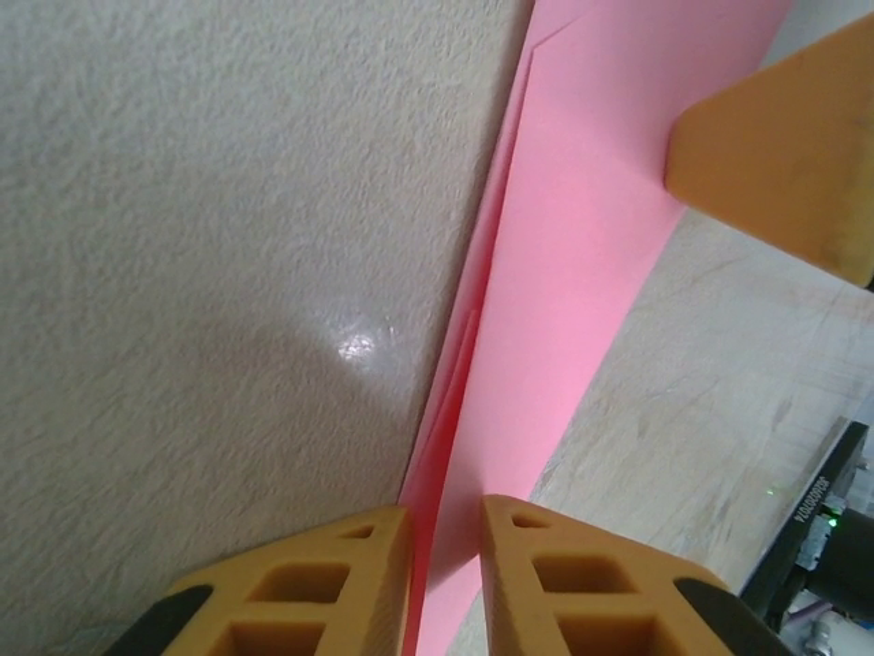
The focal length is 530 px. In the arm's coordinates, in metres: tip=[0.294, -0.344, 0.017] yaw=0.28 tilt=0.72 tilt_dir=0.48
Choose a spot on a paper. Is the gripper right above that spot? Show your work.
Paper: at (587, 274)
Going straight down, the gripper lands at: (436, 518)
Offset right in the picture ~ 0.039 m
Offset up in the picture ~ 0.039 m
Picture right, in the arm's axes = (cos(yaw), sin(yaw)) = (cos(0.28), sin(0.28)) = (0.961, 0.276)
Picture up, in the arm's axes = (-sin(yaw), cos(yaw)) = (-0.276, 0.961)
Move = offset right * picture right + offset up * picture up = 0.039 * (0.961, 0.276) + 0.039 * (-0.276, 0.961) = (0.027, 0.048) m
Target = tip + move = (0.294, -0.344) + (0.027, 0.048) = (0.321, -0.296) m
Distance to move = sqrt(0.027**2 + 0.048**2) = 0.055 m
Lined up (within 0.02 m)? 0.055 >= 0.02, so no
